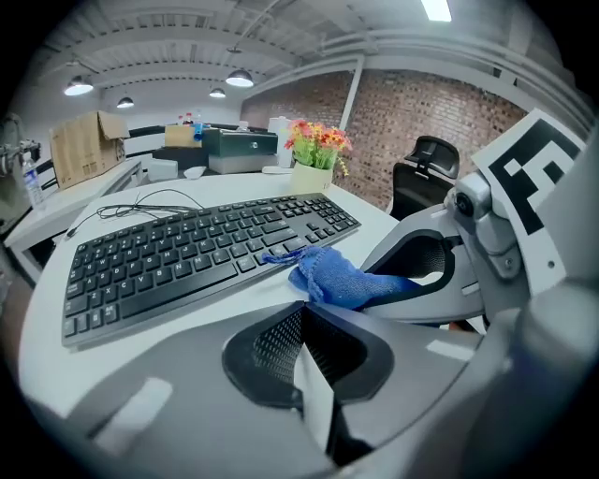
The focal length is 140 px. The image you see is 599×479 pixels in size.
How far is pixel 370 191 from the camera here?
1919 mm

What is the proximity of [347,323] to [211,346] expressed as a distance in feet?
0.22

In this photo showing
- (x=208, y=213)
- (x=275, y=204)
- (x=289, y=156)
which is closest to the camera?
(x=208, y=213)

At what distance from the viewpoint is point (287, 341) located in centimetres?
7.8

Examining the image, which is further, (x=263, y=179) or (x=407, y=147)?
(x=407, y=147)

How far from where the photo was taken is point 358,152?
1.86 metres

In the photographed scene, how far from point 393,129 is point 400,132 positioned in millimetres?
99

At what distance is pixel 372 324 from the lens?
0.205 ft

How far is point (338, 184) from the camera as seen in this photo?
2310mm

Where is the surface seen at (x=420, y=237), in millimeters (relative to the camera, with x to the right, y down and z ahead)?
(104, 1, 100)

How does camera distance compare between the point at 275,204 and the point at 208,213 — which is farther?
the point at 275,204

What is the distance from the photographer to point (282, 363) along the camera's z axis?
0.07 metres

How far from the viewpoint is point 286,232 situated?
18.3 centimetres

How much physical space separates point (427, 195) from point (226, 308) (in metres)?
1.01

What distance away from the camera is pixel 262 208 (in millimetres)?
207

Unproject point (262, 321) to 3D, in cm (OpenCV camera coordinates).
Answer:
(-2.1, 4.7, 7.0)

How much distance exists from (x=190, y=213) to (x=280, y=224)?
0.398ft

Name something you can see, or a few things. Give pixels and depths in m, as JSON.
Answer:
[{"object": "cloth", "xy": [343, 278], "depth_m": 0.111}, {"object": "keyboard", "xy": [187, 253], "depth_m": 0.118}]
